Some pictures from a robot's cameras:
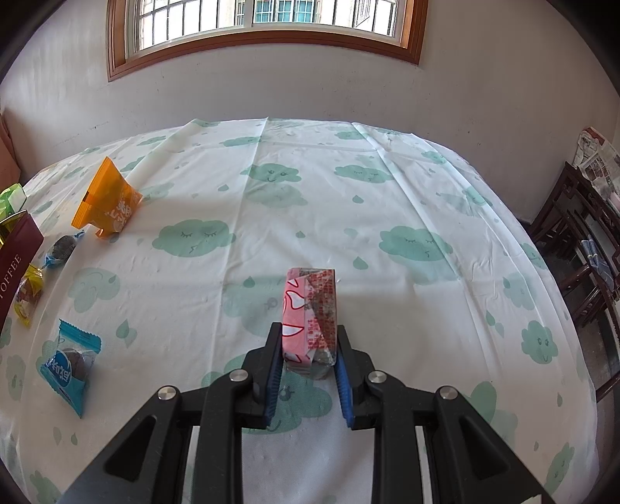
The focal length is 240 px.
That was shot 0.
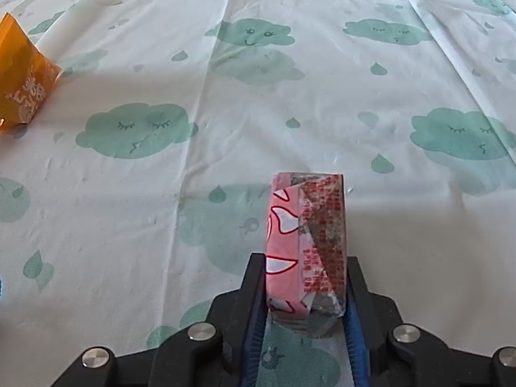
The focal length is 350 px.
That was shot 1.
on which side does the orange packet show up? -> Left.
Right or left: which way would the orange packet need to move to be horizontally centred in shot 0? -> Right.
